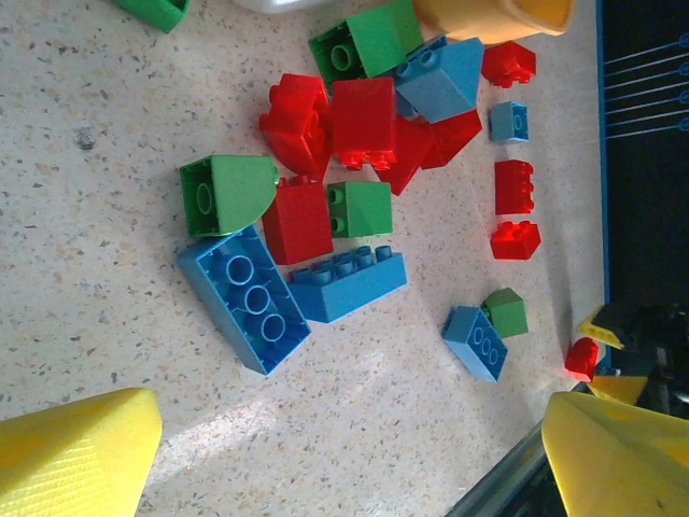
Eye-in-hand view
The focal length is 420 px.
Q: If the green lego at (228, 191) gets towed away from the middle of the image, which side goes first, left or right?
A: Left
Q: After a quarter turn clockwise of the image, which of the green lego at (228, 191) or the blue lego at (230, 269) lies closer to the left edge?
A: The blue lego
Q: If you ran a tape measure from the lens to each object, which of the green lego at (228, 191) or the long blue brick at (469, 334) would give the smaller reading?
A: The green lego
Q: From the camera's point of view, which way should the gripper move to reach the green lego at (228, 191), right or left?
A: Left
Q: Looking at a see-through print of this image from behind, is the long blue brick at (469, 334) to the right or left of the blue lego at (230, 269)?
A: Left
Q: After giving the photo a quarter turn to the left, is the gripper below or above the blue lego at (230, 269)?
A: Above
